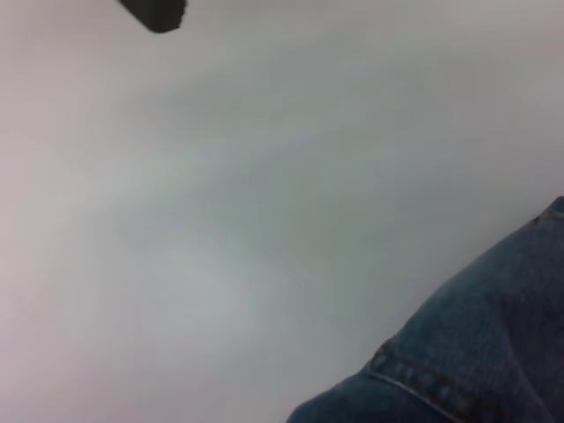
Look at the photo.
<question>Please tell me the depth of pixel 187,245 as seen from the camera.</question>
<answer>29.4 cm</answer>
<question>Let me know the depth of pixel 148,231.</question>
<answer>30.4 cm</answer>
<question>What's the camera depth reading for pixel 135,300?</question>
<answer>28.2 cm</answer>
<question>How far does pixel 391,84 lie from the point of view of this shot?</question>
<answer>32.4 cm</answer>
